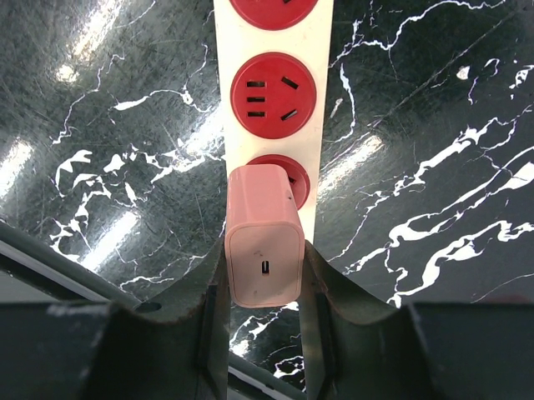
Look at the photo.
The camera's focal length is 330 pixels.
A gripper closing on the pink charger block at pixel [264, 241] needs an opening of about twenty-seven millimetres.
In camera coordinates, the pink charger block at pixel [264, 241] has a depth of one hundred twelve millimetres.
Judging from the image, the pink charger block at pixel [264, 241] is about fifty-eight millimetres long.
